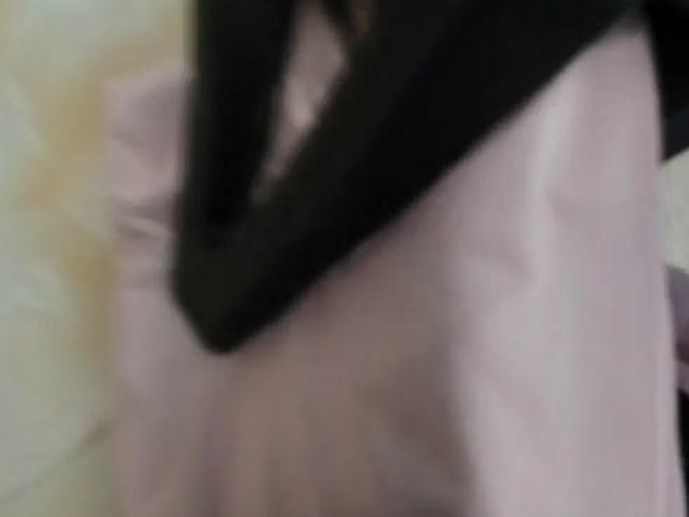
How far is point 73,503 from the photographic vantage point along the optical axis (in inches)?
4.64

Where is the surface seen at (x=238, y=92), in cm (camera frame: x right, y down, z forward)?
(-1.4, -2.2, 9.5)

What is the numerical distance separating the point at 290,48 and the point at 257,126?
0.040ft

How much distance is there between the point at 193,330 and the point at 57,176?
0.044 m

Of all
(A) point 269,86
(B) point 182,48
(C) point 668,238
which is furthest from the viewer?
(C) point 668,238

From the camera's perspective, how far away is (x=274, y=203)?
8.5 cm

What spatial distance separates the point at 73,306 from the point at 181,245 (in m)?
0.032

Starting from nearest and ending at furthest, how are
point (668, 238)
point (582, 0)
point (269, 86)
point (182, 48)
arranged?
point (582, 0), point (269, 86), point (182, 48), point (668, 238)

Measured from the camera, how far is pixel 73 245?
0.124m

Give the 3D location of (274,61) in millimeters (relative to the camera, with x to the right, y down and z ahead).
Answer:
(-10, -27, 98)

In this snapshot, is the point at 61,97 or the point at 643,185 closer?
the point at 643,185

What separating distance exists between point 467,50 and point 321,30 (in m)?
0.043

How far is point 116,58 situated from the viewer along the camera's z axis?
13.2 centimetres

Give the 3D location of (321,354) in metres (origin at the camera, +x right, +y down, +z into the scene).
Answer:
(-0.003, 0.012, 0.088)

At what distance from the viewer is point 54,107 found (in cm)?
12.4

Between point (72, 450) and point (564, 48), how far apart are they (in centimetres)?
10.2

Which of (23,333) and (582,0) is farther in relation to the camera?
(23,333)

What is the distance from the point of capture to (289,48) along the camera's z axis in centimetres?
9.9

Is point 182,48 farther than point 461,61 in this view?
Yes

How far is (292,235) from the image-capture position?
82 millimetres

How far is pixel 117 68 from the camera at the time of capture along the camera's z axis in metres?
0.132

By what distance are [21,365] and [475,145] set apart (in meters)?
0.086

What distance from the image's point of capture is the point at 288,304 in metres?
0.094
